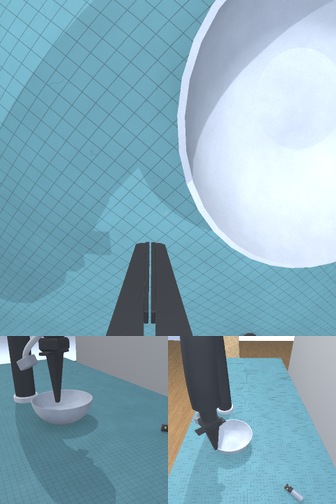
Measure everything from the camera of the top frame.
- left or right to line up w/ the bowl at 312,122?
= right
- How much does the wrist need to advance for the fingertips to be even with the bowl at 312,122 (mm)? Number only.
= 85
